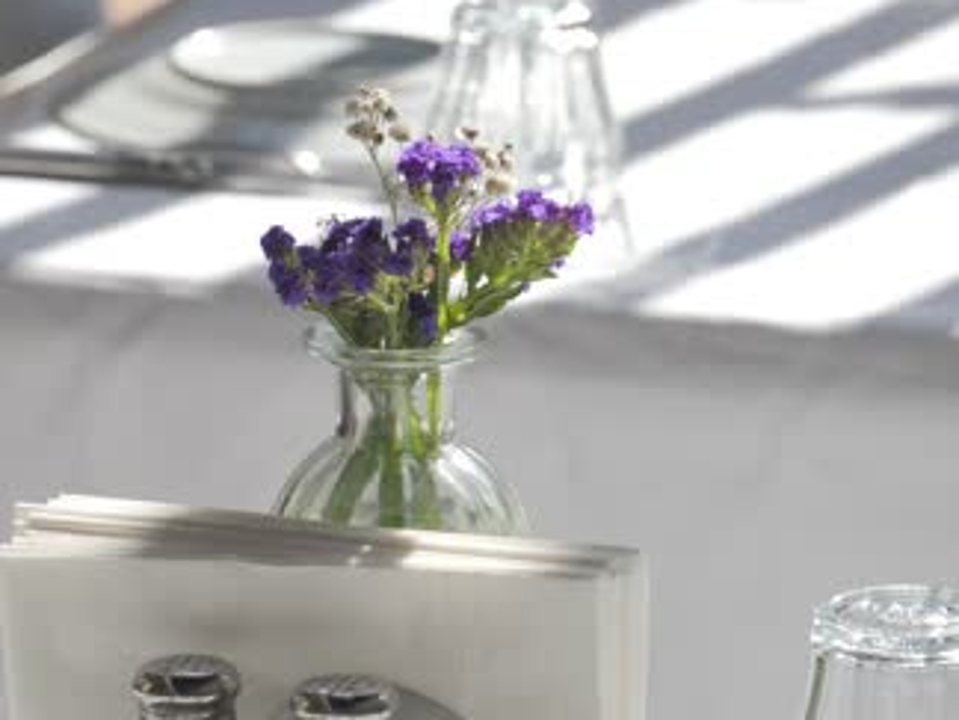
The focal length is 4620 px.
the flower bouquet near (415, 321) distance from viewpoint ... 4 feet
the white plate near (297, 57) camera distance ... 7 feet
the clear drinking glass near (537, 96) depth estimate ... 6 feet
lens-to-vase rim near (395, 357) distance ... 4 feet
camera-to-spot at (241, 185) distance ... 6 feet
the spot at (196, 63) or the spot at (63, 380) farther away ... The spot at (196, 63)
